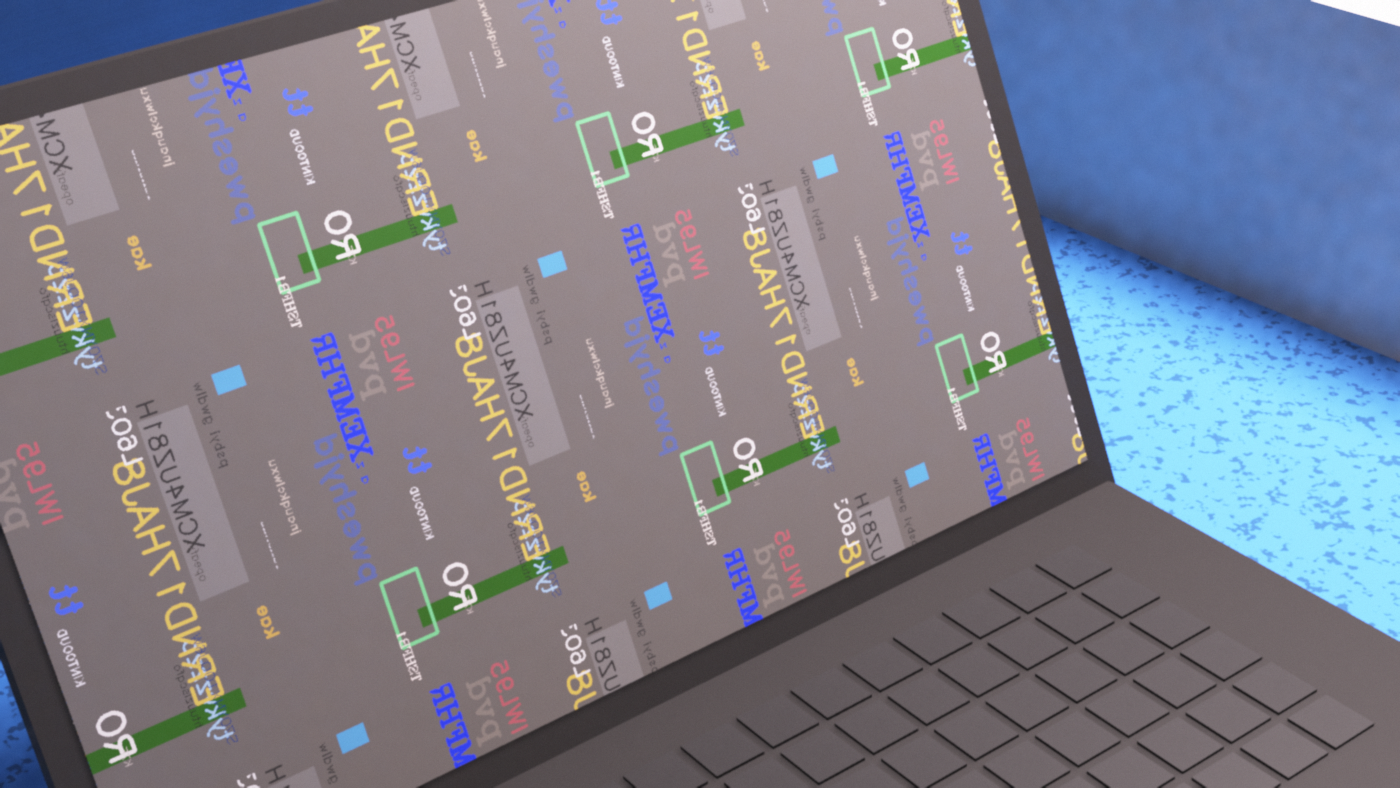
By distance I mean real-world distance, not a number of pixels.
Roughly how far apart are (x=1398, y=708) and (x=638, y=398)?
0.223m

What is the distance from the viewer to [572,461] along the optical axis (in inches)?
22.81

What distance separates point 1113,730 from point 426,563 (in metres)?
0.189

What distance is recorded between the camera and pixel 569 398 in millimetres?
579

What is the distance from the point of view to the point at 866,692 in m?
0.592

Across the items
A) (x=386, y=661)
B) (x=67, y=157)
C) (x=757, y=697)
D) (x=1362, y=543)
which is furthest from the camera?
(x=1362, y=543)

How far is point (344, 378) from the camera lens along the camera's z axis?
0.545 meters

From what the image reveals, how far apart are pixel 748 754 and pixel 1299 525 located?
214mm

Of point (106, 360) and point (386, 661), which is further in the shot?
point (386, 661)

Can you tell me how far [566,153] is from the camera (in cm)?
58.1

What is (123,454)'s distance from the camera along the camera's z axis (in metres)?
0.515

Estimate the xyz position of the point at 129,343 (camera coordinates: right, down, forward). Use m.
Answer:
(-0.138, -0.012, 0.516)

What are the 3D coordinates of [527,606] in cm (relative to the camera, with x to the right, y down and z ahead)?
(-4.6, 5.7, 57.1)

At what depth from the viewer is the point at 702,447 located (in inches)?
23.68

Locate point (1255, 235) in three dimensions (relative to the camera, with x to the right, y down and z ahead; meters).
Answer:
(0.206, -0.059, 0.796)

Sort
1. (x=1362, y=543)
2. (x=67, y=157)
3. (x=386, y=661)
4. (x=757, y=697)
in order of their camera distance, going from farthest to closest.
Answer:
(x=1362, y=543)
(x=757, y=697)
(x=386, y=661)
(x=67, y=157)

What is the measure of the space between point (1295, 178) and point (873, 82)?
0.212 m

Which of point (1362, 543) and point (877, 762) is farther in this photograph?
point (1362, 543)

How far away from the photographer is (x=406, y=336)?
1.820 ft

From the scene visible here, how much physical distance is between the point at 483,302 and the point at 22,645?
5.77 inches

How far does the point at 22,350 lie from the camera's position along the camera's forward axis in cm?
50.3

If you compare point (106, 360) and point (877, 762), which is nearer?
point (106, 360)

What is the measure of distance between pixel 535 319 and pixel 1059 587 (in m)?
0.178
